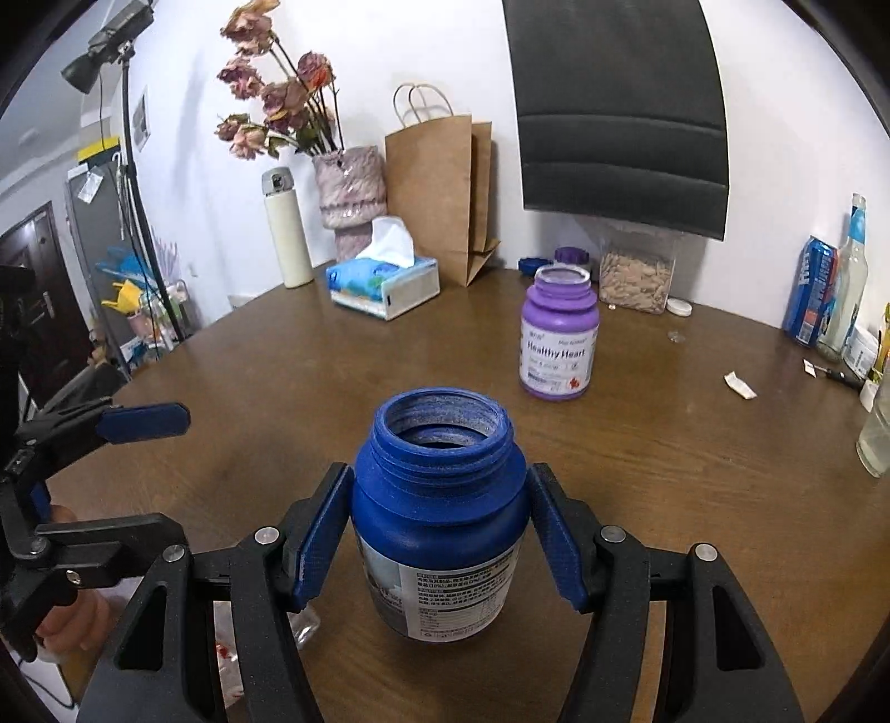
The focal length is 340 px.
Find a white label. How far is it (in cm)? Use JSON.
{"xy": [554, 362], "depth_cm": 24.9}
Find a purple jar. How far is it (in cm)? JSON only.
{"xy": [560, 315], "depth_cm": 23.1}
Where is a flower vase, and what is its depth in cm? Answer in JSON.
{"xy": [350, 179], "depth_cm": 49.7}
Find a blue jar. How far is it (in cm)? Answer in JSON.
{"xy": [440, 498], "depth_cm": 8.7}
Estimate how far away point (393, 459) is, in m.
0.09
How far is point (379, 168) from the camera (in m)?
0.52
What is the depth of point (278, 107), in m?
0.36
